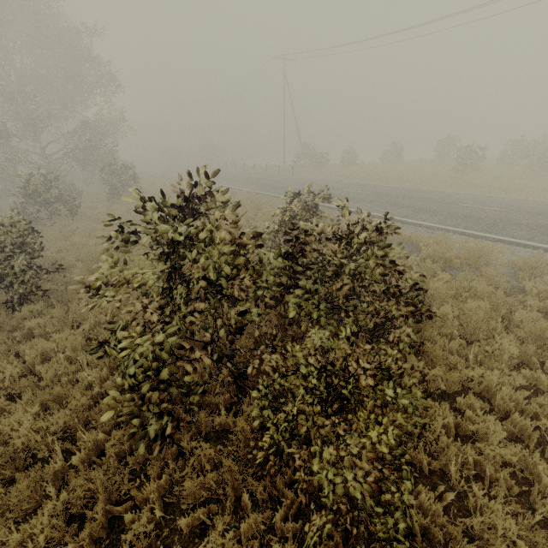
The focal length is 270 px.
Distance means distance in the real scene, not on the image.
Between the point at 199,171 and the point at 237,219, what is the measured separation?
1.10 meters

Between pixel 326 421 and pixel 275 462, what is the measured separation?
77 cm

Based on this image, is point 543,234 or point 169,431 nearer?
point 169,431

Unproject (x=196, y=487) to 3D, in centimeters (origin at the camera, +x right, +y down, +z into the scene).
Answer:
(-98, 271, 347)

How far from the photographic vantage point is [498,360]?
17.0 ft

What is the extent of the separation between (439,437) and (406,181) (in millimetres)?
22090

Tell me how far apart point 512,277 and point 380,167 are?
23457mm

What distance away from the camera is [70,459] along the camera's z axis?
13.8ft

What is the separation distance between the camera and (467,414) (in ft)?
13.9

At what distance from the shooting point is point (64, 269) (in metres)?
9.42

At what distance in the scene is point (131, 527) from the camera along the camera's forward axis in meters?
3.37

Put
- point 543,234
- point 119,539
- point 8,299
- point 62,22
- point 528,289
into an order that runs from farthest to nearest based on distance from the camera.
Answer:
point 62,22 → point 543,234 → point 8,299 → point 528,289 → point 119,539

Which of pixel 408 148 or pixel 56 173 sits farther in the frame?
pixel 408 148

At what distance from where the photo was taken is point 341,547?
298 cm

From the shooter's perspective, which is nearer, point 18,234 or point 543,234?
point 18,234

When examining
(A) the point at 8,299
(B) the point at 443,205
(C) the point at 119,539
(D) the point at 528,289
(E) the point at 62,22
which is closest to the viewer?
(C) the point at 119,539

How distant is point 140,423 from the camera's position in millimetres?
3359

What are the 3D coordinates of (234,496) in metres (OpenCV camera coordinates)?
(-0.52, 2.89, 3.56)

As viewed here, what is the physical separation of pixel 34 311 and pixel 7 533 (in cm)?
540

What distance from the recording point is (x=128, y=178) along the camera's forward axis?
2173 centimetres

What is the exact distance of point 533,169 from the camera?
19719 millimetres

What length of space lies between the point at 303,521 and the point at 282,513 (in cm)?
29

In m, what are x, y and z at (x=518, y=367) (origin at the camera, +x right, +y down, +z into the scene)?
(4.64, 1.78, 5.20)
